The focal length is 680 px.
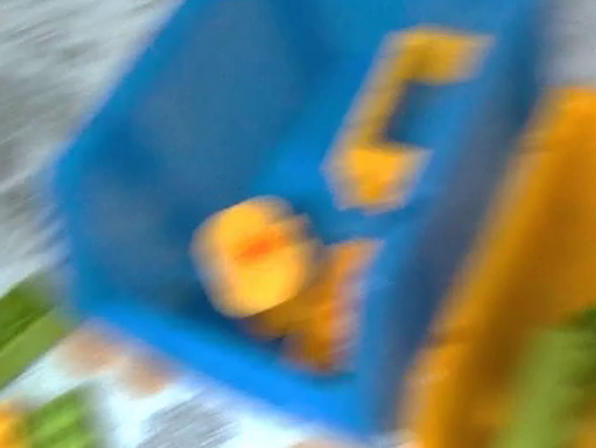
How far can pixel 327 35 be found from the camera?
412 millimetres

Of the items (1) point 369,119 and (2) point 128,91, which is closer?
(2) point 128,91

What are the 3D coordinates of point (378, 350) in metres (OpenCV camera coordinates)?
(0.027, 0.043, 0.226)

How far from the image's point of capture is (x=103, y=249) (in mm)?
306

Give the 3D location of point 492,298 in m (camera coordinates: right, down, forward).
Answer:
(0.070, 0.027, 0.241)

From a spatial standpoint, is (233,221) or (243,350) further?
(233,221)

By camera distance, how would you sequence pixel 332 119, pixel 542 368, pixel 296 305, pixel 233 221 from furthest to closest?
pixel 332 119 > pixel 233 221 > pixel 296 305 > pixel 542 368

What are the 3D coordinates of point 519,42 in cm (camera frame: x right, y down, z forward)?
(9.2, -7.5, 28.1)

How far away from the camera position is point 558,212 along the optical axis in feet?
0.970

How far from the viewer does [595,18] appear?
0.397m

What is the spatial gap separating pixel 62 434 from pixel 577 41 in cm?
35.0

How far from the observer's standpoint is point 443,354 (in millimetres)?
230

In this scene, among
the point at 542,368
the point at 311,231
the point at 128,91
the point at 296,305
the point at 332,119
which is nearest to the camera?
the point at 542,368

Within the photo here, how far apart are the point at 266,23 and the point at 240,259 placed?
0.126 m

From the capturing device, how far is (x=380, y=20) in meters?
0.393

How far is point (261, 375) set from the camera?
10.62 inches

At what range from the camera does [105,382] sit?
0.355 meters

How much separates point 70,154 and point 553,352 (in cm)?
20.9

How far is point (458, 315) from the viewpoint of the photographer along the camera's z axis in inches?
9.28

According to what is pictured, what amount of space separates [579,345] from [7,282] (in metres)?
0.317

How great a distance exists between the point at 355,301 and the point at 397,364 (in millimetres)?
46

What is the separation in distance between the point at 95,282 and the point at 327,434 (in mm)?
123

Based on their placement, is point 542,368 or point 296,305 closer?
point 542,368
